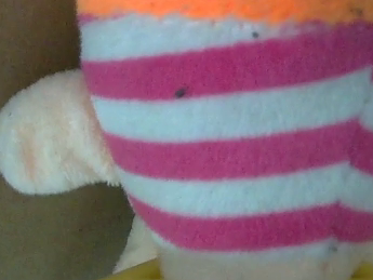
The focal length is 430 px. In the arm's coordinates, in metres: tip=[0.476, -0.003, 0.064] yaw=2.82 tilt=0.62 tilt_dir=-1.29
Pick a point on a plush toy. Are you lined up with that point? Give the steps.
Plush toy: at (305, 65)
Going straight down, the gripper lands at: (253, 273)
Error right in the image ≈ 0.022 m
Error up in the image ≈ 0.040 m
Image right, in the arm's axes = (cos(yaw), sin(yaw)) = (cos(2.82), sin(2.82)) = (-0.949, 0.316)
Image up, in the arm's axes = (-sin(yaw), cos(yaw)) = (-0.316, -0.949)
Move = error right × image right + error up × image up = 0.022 × (-0.949, 0.316) + 0.040 × (-0.316, -0.949) = (-0.034, -0.031) m
Target = tip + move = (0.476, -0.003) + (-0.034, -0.031) = (0.442, -0.034) m
Distance to move = √((-0.034)² + (-0.031)²) = 0.046 m
Lined up (within 0.02 m)? 0.046 ≥ 0.02, so no
